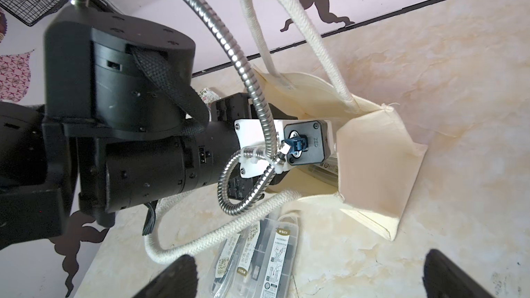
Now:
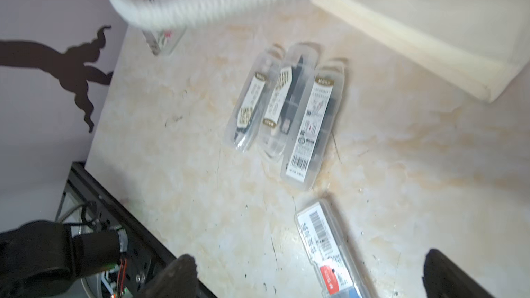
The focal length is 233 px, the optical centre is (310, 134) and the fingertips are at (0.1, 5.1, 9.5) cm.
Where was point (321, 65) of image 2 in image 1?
[282, 217]
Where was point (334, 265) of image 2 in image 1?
out of view
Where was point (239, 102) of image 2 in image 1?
[218, 253]
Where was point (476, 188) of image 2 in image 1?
out of view
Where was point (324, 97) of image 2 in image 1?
[284, 244]
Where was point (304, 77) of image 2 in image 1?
[269, 227]
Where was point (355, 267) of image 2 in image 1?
out of view
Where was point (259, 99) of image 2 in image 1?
[234, 250]
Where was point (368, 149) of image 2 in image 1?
[320, 287]
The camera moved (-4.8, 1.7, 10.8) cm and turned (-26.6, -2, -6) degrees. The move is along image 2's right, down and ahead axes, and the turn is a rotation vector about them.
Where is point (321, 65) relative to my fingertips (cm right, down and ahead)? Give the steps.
Same point in image 1: (282, 217)
Lens distortion: small, but non-square pixels can throw off triangulation
Estimated depth ≈ 28.4 cm
Right of the camera ≈ 1.4 cm
Down from the camera ≈ -7.8 cm
Offset = (right, down, depth) − fingertips = (1.4, -7.8, 28.4) − (0.1, 5.1, 9.5) = (1.3, -12.9, 18.9) cm
Between the fingers? no
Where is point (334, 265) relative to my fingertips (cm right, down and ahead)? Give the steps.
Same point in image 1: out of view, so can't triangulate
Estimated depth ≈ 22.5 cm
Right of the camera ≈ 2.3 cm
Down from the camera ≈ 11.8 cm
Offset = (right, down, depth) − fingertips = (2.3, 11.8, 22.5) − (0.1, 5.1, 9.5) = (2.2, 6.7, 13.0) cm
Between the fingers? no
